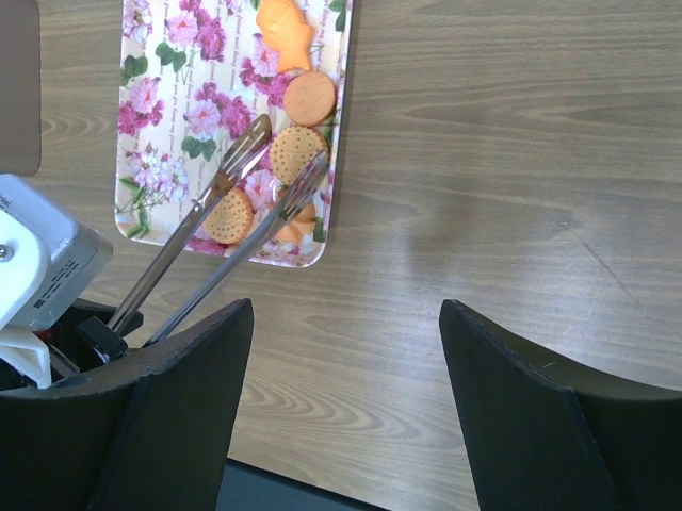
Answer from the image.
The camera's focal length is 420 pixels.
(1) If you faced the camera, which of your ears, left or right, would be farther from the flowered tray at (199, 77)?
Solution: Left.
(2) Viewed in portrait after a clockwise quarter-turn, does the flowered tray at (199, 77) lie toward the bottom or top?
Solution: Top.
